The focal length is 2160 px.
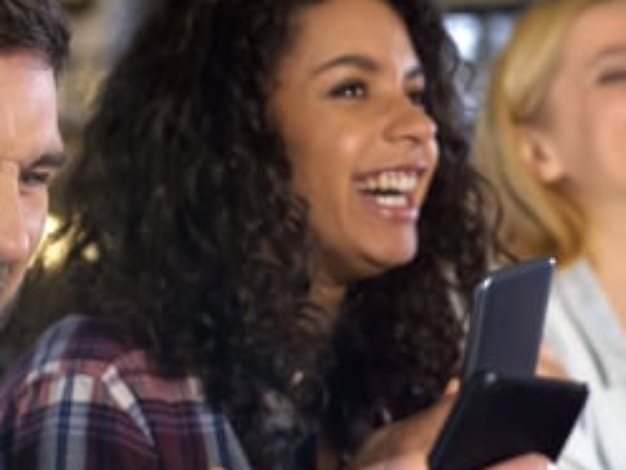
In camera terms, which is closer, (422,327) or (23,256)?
(23,256)

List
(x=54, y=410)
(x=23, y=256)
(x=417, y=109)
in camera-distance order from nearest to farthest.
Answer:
(x=23, y=256)
(x=54, y=410)
(x=417, y=109)

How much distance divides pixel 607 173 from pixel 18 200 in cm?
112

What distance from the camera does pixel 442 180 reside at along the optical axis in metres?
2.02

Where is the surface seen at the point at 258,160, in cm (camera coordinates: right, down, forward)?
(-4, -6, 181)

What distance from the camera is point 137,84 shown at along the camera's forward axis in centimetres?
190

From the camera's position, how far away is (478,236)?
2.04m

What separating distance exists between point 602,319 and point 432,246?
249mm

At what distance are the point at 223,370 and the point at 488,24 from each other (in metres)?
7.18

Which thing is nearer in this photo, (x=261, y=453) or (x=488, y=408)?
(x=488, y=408)

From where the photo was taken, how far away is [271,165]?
5.96 ft

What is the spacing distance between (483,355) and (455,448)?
0.04 metres

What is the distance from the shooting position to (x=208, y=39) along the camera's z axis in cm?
185

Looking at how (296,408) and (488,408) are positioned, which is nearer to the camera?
(488,408)

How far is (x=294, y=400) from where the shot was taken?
1732 millimetres

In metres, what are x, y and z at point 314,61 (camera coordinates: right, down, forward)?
(0.00, -0.15, 1.86)

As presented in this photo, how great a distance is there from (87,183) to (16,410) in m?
0.36

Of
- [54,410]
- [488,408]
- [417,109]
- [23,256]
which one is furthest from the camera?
[417,109]

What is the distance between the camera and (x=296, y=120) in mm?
1847

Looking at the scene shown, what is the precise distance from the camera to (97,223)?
6.12ft

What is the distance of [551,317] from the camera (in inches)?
85.1

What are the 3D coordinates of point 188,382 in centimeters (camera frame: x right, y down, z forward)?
(-9, 11, 166)

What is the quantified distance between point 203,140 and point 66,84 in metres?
3.03
